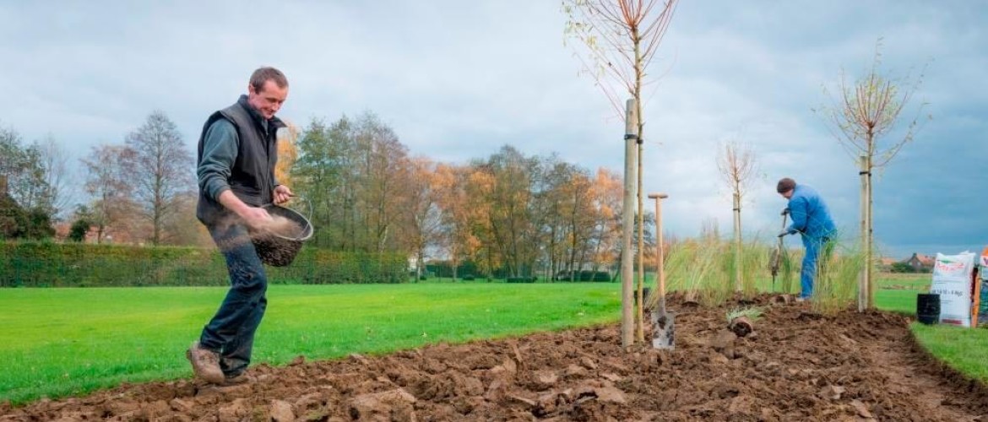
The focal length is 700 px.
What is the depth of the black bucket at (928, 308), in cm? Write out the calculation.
Edge pixels: (928, 292), (928, 324)
Real size ≈ 40.1 cm
Size in pixels = 324 - 292 = 32 px
Depth = focal length * real size / size in pixels = 700 * 40.1 / 32 = 877.2 cm
